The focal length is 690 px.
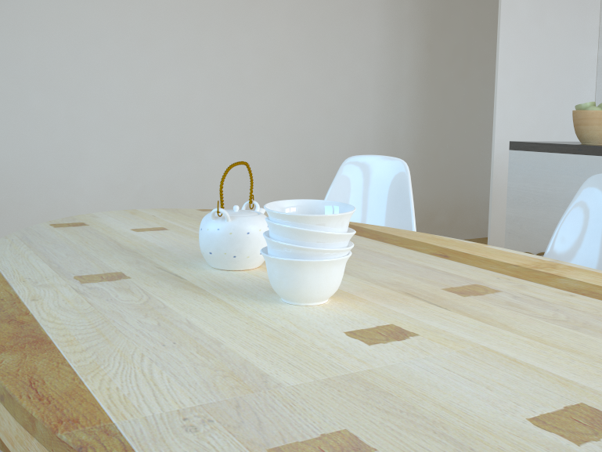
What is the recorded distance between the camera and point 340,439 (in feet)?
2.19

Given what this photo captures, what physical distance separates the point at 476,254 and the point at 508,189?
1.63 metres

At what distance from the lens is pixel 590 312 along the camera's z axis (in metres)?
1.13

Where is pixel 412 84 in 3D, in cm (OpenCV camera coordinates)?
(92, -116, 559)

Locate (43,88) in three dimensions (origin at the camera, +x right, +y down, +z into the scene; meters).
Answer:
(-1.55, -0.82, 4.14)

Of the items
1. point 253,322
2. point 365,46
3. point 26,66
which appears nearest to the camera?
point 253,322

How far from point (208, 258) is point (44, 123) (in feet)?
10.5

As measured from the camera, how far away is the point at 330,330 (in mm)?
1005

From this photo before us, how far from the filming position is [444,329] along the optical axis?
1021 millimetres

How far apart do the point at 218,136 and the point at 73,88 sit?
1.02 m

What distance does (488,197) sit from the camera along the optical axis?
20.4 feet

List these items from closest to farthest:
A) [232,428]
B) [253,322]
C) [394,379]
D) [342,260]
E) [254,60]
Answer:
[232,428] → [394,379] → [253,322] → [342,260] → [254,60]

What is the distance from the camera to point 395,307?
1132 millimetres

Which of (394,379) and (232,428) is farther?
(394,379)

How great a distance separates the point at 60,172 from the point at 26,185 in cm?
21

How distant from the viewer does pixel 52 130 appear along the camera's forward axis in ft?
13.8

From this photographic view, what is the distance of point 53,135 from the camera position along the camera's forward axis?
4.21 m

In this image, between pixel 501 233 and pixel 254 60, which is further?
pixel 254 60

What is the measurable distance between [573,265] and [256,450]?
1068 mm

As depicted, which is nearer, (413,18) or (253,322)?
(253,322)

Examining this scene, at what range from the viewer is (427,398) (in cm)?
77

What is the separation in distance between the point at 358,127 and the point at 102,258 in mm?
4084

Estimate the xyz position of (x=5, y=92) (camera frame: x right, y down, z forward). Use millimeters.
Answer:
(-1730, -778, 4029)
